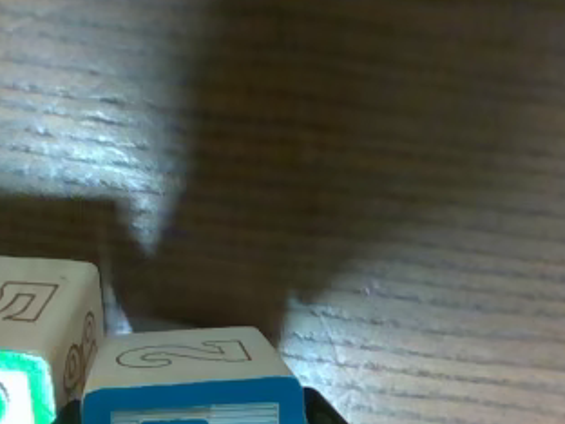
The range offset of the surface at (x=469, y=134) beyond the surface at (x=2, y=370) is 0.9 inches.
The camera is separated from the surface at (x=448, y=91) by 3.9 inches.
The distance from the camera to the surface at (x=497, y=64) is 3.9 inches.
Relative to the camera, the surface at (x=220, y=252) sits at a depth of 4.2 inches.
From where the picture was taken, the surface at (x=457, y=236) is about 4.3 inches away.
